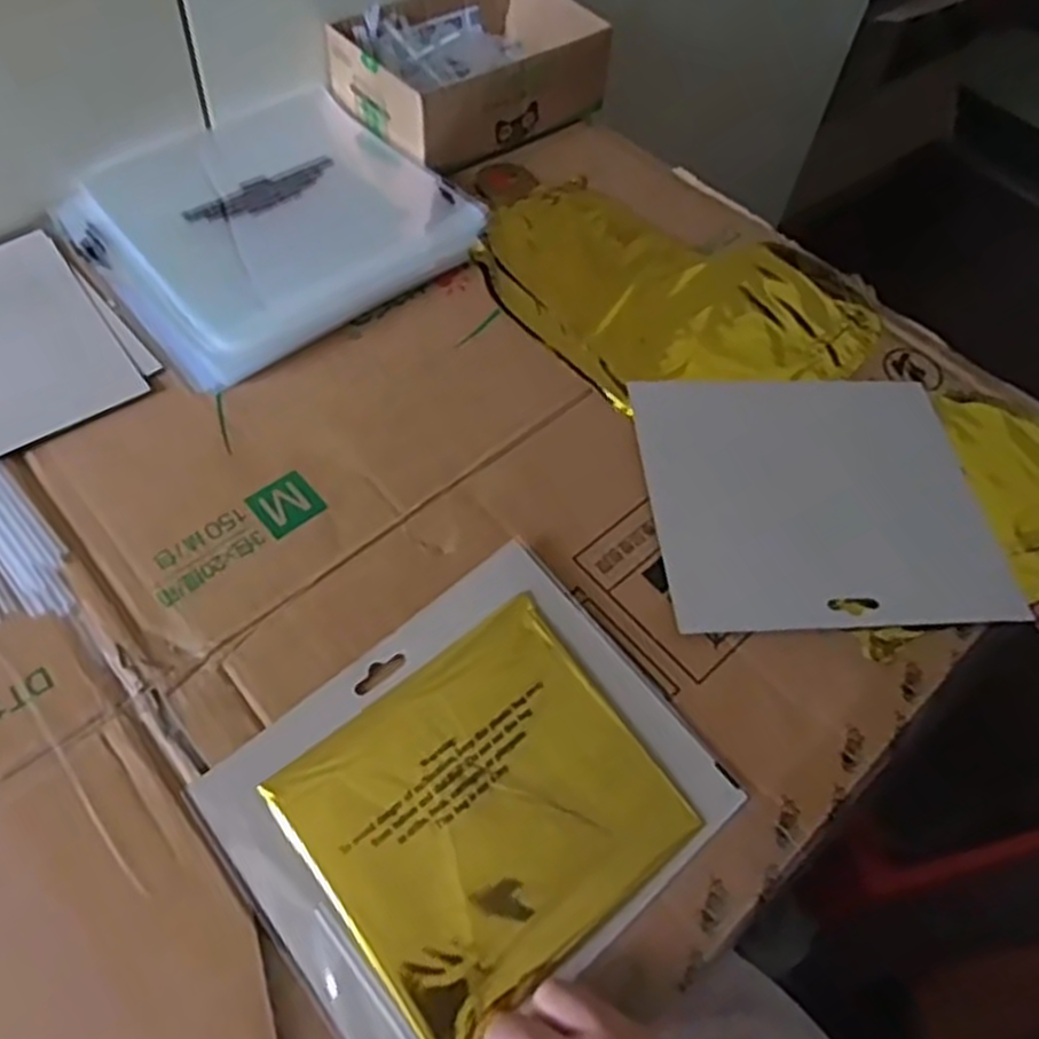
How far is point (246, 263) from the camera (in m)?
0.592
